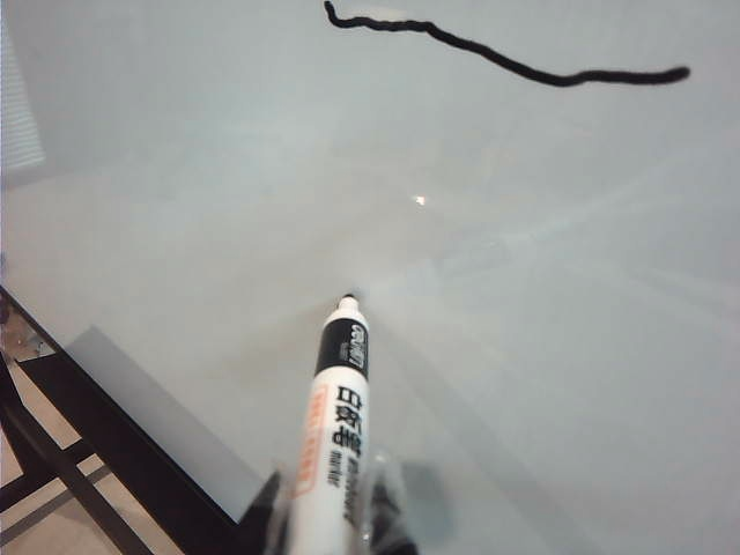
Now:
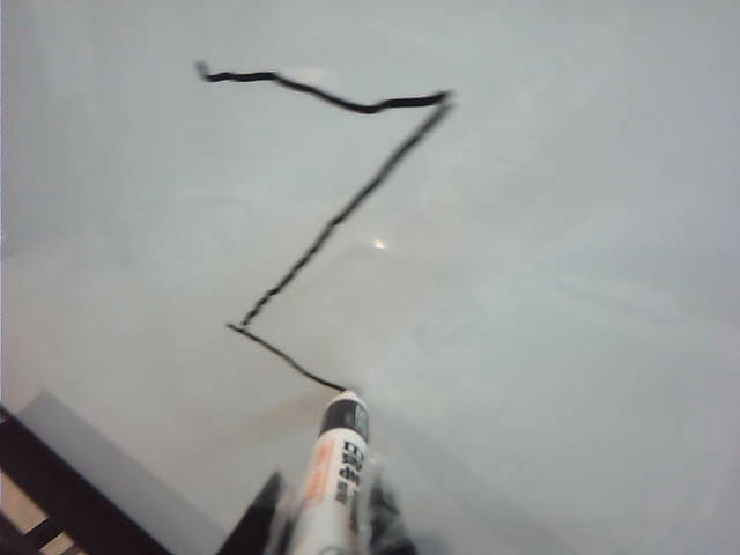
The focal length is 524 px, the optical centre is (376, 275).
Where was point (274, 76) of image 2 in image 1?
[431, 28]
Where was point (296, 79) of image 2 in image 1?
[458, 33]
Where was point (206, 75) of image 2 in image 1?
[336, 18]
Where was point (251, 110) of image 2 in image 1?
[390, 66]
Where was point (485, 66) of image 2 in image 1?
out of view
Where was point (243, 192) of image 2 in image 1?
[363, 162]
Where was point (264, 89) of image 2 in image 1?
[408, 40]
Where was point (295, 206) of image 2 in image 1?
[428, 186]
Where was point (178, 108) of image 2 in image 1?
[295, 54]
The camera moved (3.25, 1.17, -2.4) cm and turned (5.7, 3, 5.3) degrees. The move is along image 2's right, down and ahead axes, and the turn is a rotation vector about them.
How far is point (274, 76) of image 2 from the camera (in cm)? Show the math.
Same point in image 1: (431, 28)
Lens distortion: small
Corrected for the turn = (431, 28) rotated by (-5.7, -3, -5.3) degrees = (382, 87)
Shift in x = 382 - 274 = 108 px
Pixels from centre = 382 - 376 = 6 px
Depth = (focal length * move right - pixels from centre * move ahead) / shift = (524 * 3.25 - 6 * (-2.4)) / 108 = (1703 - (-14.4)) / 108 = 1717.4 / 108 = 15.9 cm
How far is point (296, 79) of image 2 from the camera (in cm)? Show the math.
Same point in image 1: (458, 33)
Lens distortion: small
Corrected for the turn = (458, 33) rotated by (-5.7, -3, -5.3) degrees = (408, 90)
Shift in x = 408 - 296 = 112 px
Pixels from centre = 408 - 376 = 32 px
Depth = (focal length * move right - pixels from centre * move ahead) / shift = (524 * 3.25 - 32 * (-2.4)) / 112 = (1703 - (-76.8)) / 112 = 1779.8 / 112 = 15.9 cm
